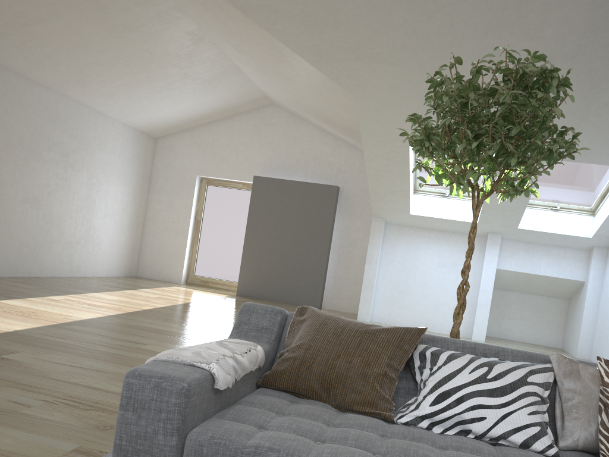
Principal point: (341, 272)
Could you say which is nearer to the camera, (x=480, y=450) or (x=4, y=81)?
(x=480, y=450)

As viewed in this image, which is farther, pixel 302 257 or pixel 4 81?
pixel 302 257

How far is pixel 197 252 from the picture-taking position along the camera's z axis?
10507 mm

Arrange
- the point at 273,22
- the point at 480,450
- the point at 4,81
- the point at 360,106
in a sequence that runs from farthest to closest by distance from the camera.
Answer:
the point at 4,81 > the point at 360,106 > the point at 273,22 > the point at 480,450

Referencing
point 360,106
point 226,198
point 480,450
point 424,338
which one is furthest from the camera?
point 226,198

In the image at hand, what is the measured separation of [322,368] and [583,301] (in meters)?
7.27

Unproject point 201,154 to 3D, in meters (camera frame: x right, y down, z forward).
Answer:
(-2.73, -2.30, 10.30)

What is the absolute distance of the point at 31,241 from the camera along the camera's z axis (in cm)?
777

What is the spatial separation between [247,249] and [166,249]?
1.84 meters

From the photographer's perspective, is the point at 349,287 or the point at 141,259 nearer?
the point at 349,287

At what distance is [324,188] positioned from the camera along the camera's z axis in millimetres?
9501

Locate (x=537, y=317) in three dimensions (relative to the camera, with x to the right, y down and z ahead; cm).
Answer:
(338, 78, 909)

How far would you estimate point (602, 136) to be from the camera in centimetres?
570

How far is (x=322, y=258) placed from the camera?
31.2 ft

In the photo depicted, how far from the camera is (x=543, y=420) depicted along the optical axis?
1.78 m

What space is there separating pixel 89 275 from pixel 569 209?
7923 millimetres

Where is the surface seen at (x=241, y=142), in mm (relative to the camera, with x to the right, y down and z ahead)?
(-1908, -2493, 10142)

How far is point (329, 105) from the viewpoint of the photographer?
7.25 metres

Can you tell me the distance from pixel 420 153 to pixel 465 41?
306 cm

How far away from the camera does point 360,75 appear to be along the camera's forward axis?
5624 mm

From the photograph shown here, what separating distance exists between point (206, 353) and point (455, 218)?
6.95m

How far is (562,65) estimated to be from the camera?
4.92m

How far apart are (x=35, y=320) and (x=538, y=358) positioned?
14.3 feet
